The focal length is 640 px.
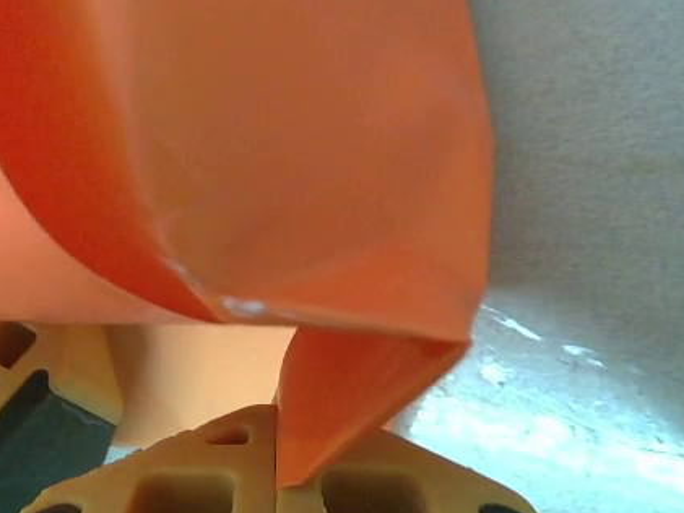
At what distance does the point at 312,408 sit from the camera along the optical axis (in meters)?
0.081

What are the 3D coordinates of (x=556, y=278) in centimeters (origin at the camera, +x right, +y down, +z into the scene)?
(3.5, 0.3, 10.9)

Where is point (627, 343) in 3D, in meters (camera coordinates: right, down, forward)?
(0.044, 0.013, 0.106)

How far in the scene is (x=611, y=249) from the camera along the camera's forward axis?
103mm

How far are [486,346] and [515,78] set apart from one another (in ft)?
0.154

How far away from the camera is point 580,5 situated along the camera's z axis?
96 millimetres

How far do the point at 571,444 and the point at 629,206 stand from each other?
0.137ft

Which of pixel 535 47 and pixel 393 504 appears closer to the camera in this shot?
pixel 393 504

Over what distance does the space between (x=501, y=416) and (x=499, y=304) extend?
0.069 feet

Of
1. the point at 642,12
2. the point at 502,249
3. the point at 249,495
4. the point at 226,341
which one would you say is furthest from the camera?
the point at 226,341

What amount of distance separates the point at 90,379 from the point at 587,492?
0.100 metres

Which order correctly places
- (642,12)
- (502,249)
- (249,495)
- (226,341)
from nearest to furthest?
1. (249,495)
2. (642,12)
3. (502,249)
4. (226,341)

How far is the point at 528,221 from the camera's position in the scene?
109 millimetres

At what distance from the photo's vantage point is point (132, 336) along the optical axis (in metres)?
0.166

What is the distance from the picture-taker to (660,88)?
94 mm

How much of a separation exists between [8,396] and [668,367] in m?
0.117

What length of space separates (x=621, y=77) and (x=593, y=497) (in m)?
0.069

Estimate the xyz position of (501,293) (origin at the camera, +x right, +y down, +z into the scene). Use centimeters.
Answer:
(2.7, 0.6, 11.5)

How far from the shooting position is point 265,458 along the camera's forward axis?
7.6 cm

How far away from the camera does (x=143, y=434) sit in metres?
0.176

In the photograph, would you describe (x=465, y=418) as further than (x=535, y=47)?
Yes

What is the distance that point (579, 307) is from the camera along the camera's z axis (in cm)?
10.8

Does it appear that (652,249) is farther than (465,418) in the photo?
No
